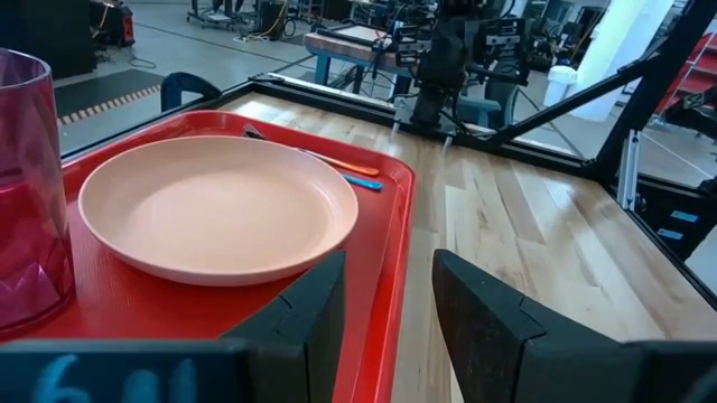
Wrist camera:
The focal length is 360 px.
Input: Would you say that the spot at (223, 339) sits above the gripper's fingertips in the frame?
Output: No.
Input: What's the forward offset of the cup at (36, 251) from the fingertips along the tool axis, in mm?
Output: Roughly 103 mm ahead of the tips.
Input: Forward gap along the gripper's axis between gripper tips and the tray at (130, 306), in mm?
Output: Looks like 126 mm.
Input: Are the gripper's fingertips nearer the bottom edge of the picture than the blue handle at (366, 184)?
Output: Yes.
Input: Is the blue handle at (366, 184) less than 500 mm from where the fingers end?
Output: Yes
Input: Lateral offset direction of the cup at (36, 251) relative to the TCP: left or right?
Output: Should be left.
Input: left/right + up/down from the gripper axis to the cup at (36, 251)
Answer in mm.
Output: Move the gripper 213 mm left and 48 mm down.
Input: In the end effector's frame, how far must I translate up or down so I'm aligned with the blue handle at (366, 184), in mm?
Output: It's 88 mm down in the gripper's frame.
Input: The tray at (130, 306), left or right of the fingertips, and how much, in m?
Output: Something like 0.180 m left.
